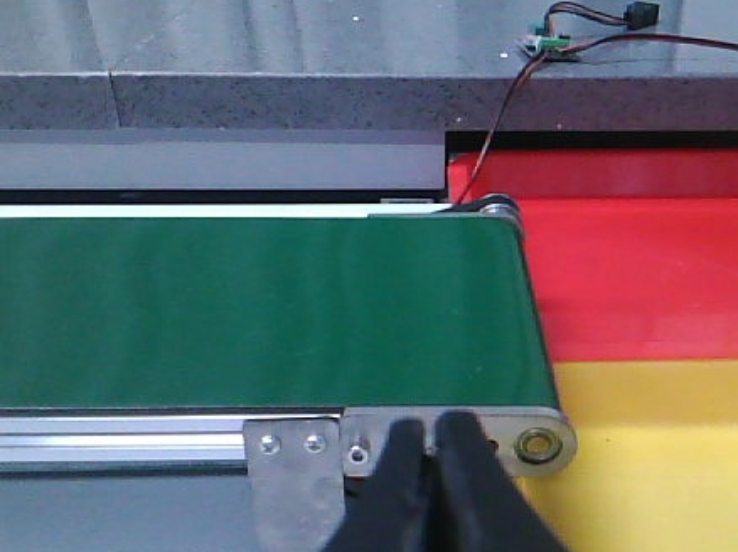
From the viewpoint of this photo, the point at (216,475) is 12.8 inches away.
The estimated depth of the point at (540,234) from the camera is 21.3 inches.
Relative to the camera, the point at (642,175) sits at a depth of 22.5 inches.
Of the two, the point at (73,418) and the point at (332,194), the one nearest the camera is the point at (73,418).
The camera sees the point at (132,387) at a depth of 12.0 inches.
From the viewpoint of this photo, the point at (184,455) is 11.7 inches away.
